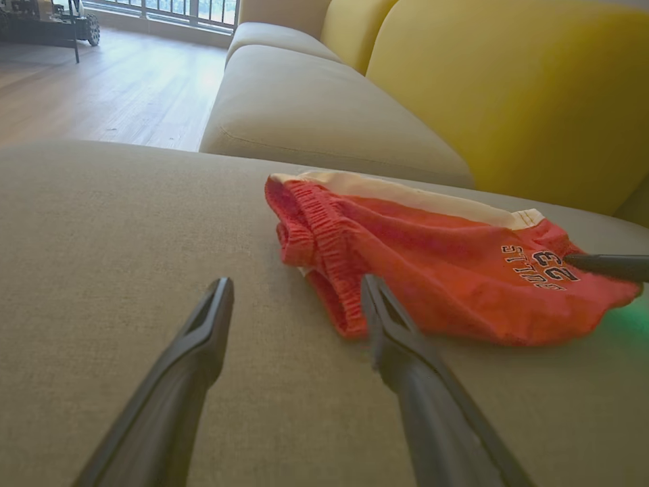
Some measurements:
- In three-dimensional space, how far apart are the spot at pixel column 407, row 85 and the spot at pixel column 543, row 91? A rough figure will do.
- 57 centimeters
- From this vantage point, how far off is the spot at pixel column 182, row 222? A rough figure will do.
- 27 centimeters
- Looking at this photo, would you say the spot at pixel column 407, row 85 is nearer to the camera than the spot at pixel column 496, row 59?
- No
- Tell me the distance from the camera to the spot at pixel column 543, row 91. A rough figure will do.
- 65 centimeters
